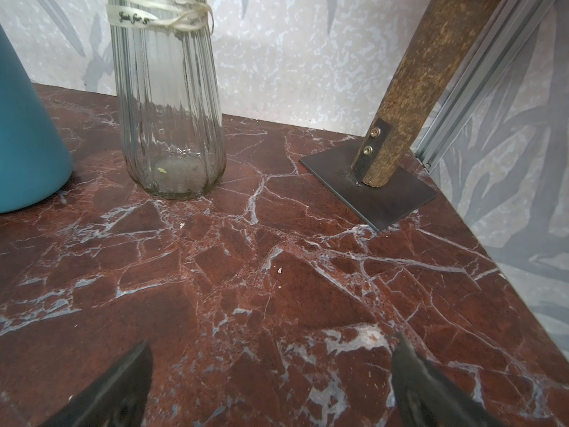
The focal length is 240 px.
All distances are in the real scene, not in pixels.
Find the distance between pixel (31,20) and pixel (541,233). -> Around 73.3 centimeters
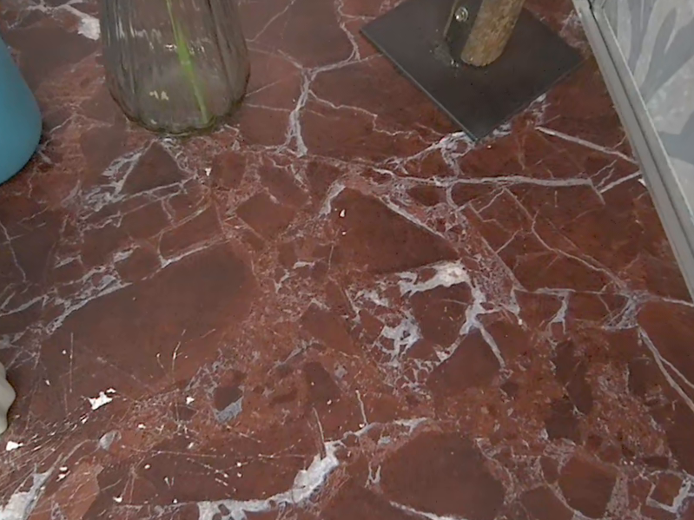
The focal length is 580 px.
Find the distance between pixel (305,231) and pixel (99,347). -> Around 15.2 centimeters
